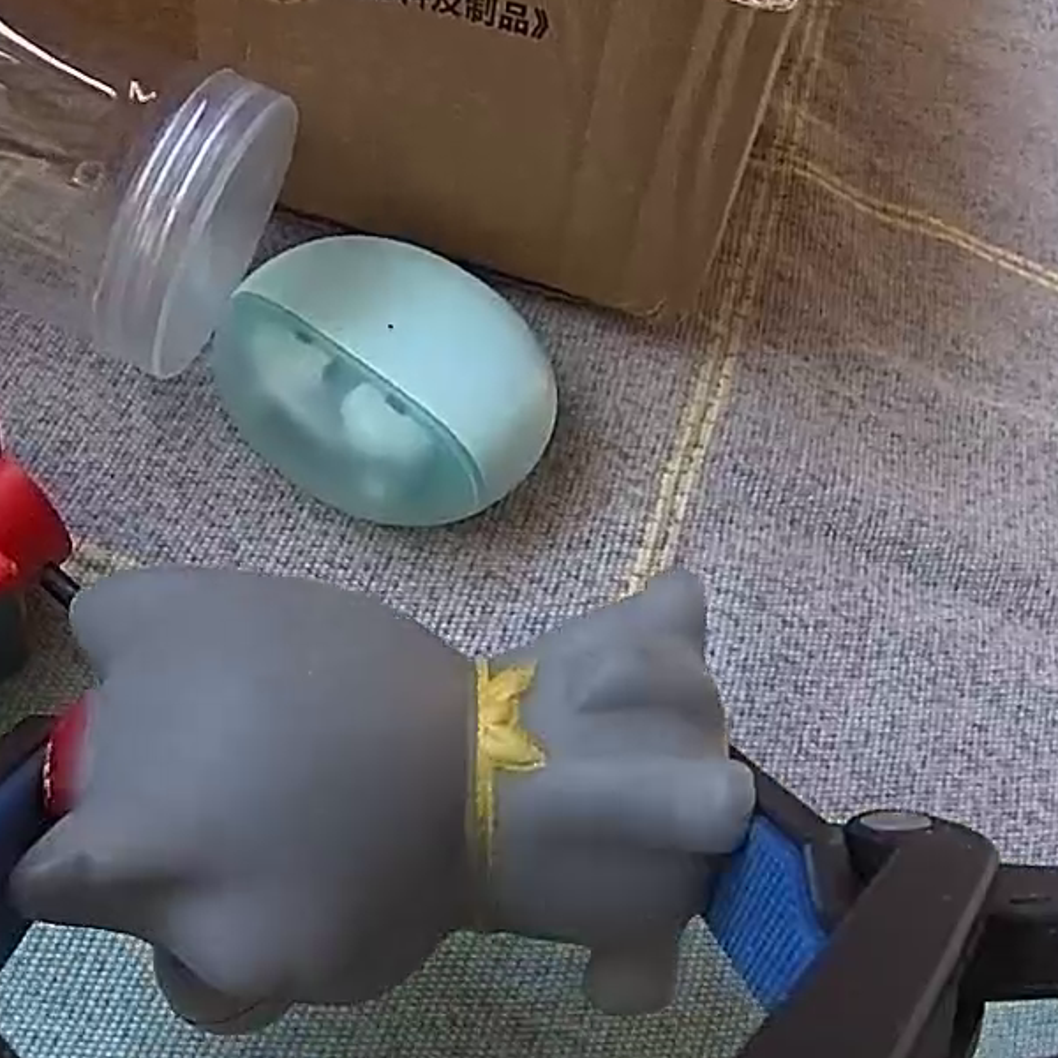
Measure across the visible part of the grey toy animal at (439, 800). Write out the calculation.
Physical size ≈ 6.3 cm
Edges: (56, 798), (752, 803)
Size in the image = √((752 − 56)² + (803 − 798)²) = 696 px
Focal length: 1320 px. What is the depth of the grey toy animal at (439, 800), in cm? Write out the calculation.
Depth = focal length × physical size ÷ size in the image = 1320 × 6.3 ÷ 696 = 11.9 cm
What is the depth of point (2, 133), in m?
0.20
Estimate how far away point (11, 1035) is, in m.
0.16
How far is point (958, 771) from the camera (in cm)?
19.8
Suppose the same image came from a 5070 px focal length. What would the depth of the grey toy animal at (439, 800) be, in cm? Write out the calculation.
Depth = focal length × physical size ÷ size in the image = 5070 × 6.3 ÷ 696 = 45.9 cm
